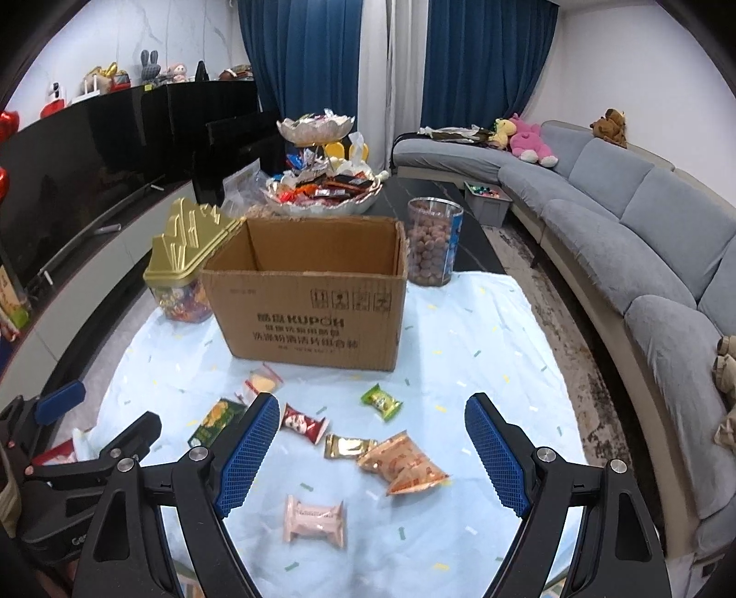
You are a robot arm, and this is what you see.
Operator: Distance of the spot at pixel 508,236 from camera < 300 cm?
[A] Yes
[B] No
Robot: A
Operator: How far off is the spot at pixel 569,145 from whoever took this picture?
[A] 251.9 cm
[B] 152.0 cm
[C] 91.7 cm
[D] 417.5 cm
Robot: B
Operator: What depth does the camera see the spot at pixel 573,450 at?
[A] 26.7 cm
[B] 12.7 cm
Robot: A
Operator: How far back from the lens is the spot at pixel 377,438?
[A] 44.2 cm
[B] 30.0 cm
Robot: B
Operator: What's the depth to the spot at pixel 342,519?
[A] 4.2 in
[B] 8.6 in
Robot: B
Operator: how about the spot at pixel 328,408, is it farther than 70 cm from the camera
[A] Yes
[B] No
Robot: B
